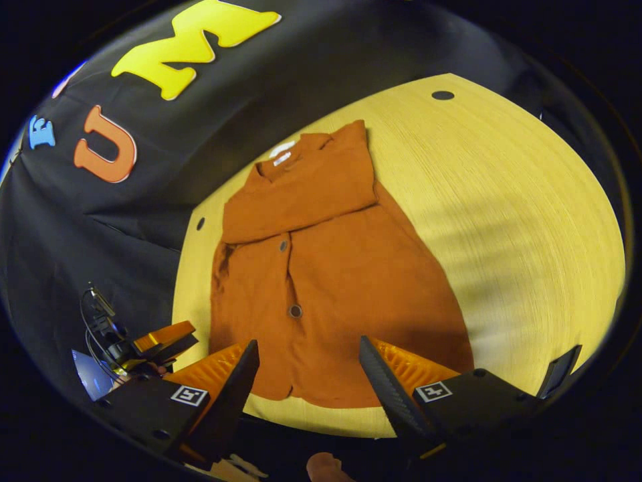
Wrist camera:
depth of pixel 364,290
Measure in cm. 26.8 centimetres from the camera.
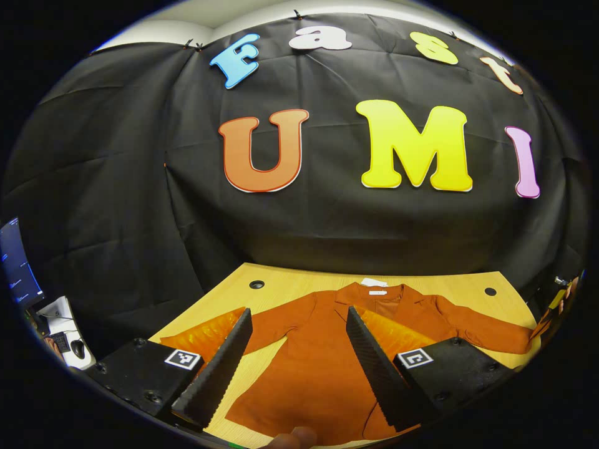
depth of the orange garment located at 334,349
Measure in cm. 33.8 centimetres from the camera.
